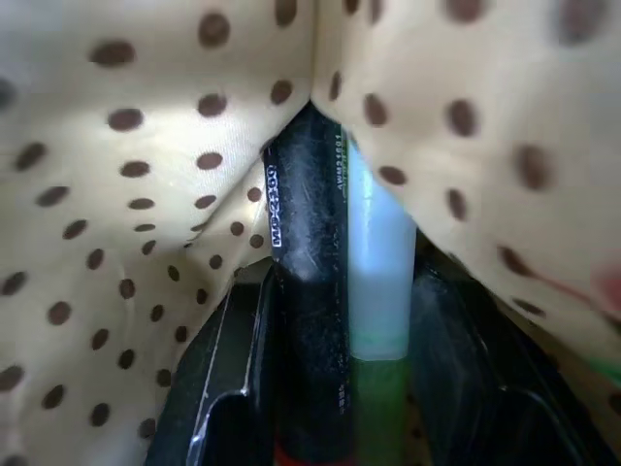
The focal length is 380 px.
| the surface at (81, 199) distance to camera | 6.6cm. |
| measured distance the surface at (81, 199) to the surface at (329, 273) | 4.8cm. |
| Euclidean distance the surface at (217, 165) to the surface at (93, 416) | 5.3cm. |
